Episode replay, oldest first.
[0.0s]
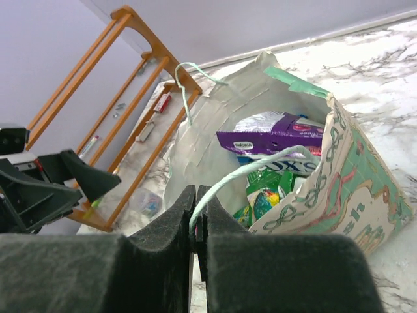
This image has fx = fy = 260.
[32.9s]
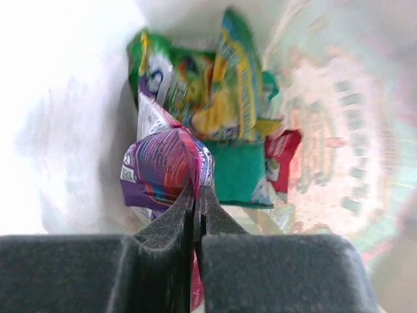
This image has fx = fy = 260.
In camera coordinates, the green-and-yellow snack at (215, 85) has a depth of 24.0 cm.
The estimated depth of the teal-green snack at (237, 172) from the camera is 25.5 cm.
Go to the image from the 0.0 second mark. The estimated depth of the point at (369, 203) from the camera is 23.2 cm.
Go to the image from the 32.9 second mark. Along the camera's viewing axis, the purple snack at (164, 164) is 15.0 cm out.
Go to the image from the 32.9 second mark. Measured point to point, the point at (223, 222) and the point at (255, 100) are 17.3 cm apart.
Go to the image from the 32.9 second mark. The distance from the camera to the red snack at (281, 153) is 27.4 cm.
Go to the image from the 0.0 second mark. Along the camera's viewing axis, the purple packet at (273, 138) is 24.8 cm out.
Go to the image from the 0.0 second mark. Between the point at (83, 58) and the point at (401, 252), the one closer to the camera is the point at (401, 252).
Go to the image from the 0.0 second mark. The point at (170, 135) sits 75.2 cm from the camera.
